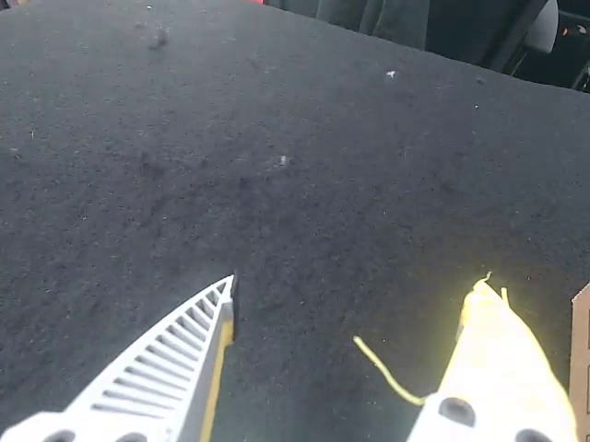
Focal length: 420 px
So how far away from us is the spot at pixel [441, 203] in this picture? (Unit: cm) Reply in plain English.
I'd say 26.4 cm.
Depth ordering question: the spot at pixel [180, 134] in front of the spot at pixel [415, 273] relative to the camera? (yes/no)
no
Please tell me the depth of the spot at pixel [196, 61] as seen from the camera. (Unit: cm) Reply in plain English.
Maybe 36.0 cm.
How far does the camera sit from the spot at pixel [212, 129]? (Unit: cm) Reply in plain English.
30.2 cm from the camera.
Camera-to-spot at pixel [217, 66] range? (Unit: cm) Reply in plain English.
Close to 35.6 cm.
